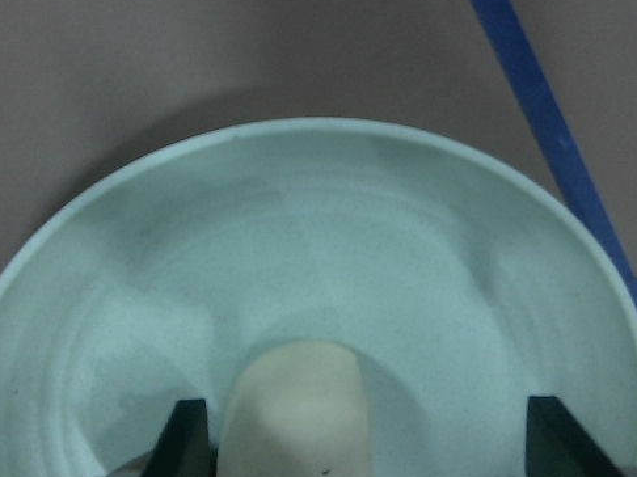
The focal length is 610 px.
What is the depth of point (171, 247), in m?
0.174
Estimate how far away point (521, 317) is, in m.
0.187
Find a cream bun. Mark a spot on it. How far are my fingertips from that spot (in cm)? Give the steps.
Where the fingertips would meet: at (363, 420), depth ≈ 16.0 cm
Cream bun: at (294, 423), depth ≈ 15.5 cm
Forward = object depth - fingertip depth = 15.5 - 16.0 = -0.5 cm
Right of the fingertips ≈ -1.8 cm
Down from the fingertips ≈ -0.1 cm
Total distance = sqrt(forward^2 + right^2 + down^2) = sqrt((-0.5)^2 + (-1.8)^2 + (-0.1)^2) = 1.9 cm
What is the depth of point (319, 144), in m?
0.157
